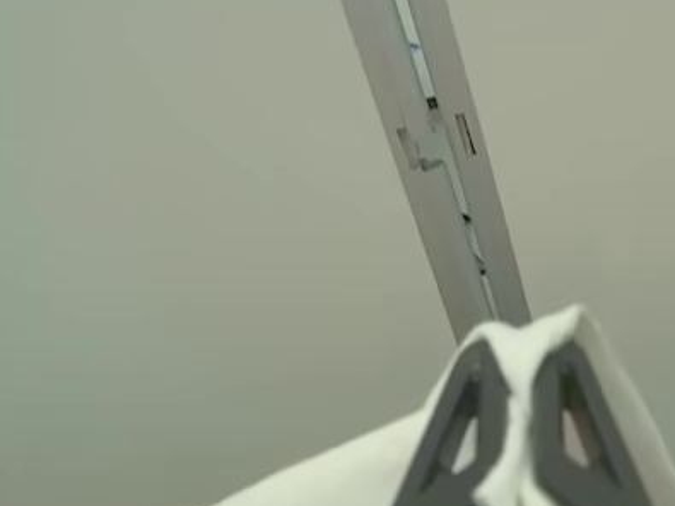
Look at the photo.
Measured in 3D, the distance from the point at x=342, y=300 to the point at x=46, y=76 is 31.5cm.
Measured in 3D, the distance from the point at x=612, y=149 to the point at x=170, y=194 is 39.1cm.
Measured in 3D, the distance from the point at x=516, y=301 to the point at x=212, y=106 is 30.3cm.
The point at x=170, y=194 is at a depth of 78.6cm.
